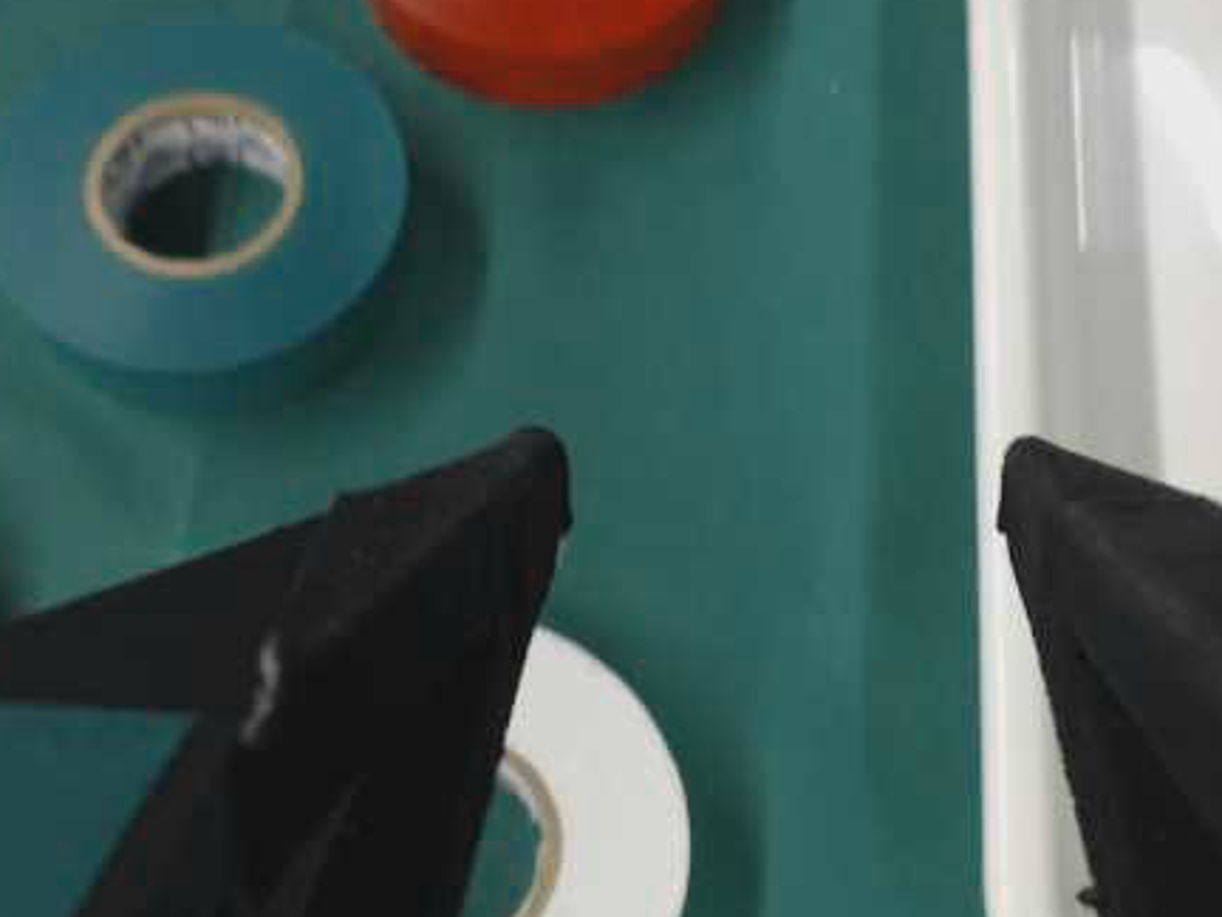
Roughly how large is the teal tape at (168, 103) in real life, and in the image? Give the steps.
True size ≈ 7.1 cm
Opposite edges: (79, 359), (308, 43)
Apparent size = √((308 - 79)² + (359 - 43)²) = 390 px
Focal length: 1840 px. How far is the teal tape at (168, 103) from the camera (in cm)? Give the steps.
Depth = focal length × true size / apparent size = 1840 × 7.1 / 390 = 33.5 cm
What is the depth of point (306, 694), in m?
0.094
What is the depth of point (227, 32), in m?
0.331
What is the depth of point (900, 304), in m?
0.342
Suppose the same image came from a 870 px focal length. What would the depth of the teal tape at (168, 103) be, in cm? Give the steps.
Depth = focal length × true size / apparent size = 870 × 7.1 / 390 = 15.8 cm
